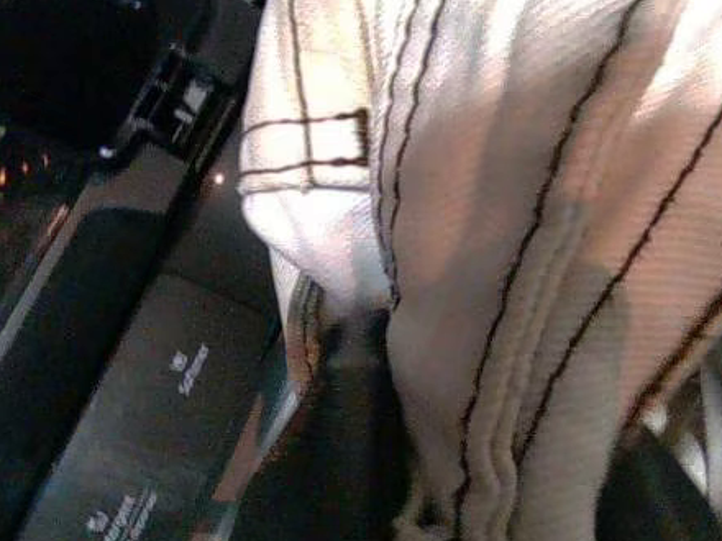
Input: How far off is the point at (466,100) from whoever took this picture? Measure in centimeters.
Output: 6.2cm
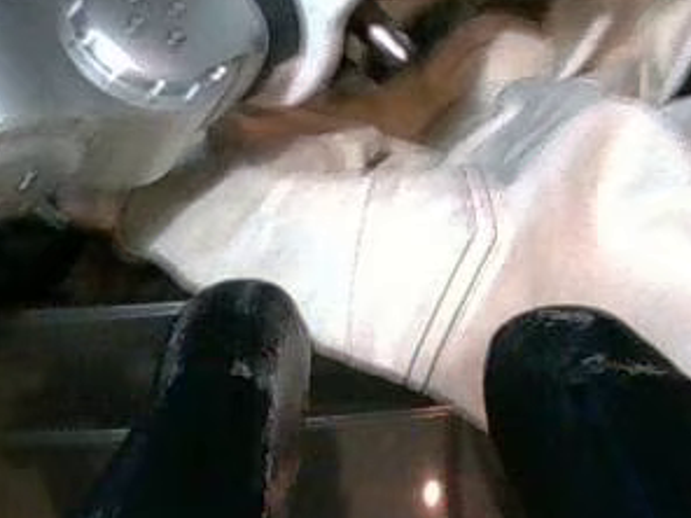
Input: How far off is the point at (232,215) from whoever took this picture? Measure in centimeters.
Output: 29.2cm
